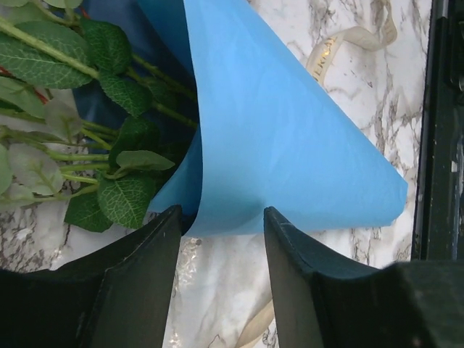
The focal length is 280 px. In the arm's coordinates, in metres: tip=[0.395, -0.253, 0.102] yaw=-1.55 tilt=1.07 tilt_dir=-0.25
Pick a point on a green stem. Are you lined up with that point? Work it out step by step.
Green stem: pixel (32, 43)
Spot straight below the gripper: (221, 213)
Error right in the image ≈ -0.095 m
Error up in the image ≈ 0.088 m
Image right, in the arm's axes = (cos(yaw), sin(yaw)) = (cos(-1.55), sin(-1.55)) = (0.021, -1.000)
Image up, in the arm's axes = (-sin(yaw), cos(yaw)) = (1.000, 0.021)
Move = error right × image right + error up × image up = -0.095 × (0.021, -1.000) + 0.088 × (1.000, 0.021) = (0.086, 0.097) m
Target = tip + move = (0.395, -0.253) + (0.086, 0.097) = (0.481, -0.156) m
Length of the move = √(0.086² + 0.097²) = 0.130 m
Lined up (within 0.02 m)? 0.130 ≥ 0.02, so no
